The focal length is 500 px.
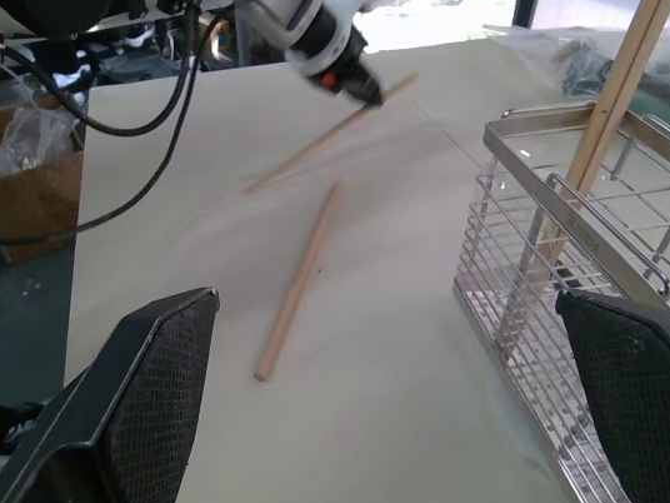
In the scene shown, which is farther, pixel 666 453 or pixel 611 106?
pixel 611 106

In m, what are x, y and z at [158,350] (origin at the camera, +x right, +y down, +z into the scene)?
(-0.026, 0.014, 0.070)

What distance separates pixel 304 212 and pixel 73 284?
0.202m

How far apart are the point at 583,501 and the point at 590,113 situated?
0.707 feet

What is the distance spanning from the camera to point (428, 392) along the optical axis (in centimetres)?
30.5

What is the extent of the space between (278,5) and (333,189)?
171 millimetres

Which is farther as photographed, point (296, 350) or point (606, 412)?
point (296, 350)

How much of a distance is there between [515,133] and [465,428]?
17.3 cm

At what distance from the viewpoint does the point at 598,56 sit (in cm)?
58.8

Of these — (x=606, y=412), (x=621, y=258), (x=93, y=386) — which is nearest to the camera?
(x=93, y=386)

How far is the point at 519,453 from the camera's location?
27.5 cm

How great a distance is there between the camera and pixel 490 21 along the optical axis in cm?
111.2

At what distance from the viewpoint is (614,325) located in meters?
0.084

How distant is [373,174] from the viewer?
0.500 metres

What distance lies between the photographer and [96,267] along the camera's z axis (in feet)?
1.286

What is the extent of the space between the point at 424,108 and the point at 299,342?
39.7cm

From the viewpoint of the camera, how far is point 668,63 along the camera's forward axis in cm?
57.3

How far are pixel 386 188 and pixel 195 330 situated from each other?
40.9 centimetres

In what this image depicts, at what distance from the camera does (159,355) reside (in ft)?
0.231

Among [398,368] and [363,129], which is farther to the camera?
[363,129]

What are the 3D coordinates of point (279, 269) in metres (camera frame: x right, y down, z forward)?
(-0.044, 0.014, 0.389)

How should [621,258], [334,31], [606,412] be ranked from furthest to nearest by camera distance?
1. [334,31]
2. [621,258]
3. [606,412]

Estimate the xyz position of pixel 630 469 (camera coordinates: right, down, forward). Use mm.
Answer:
(46, 34, 77)
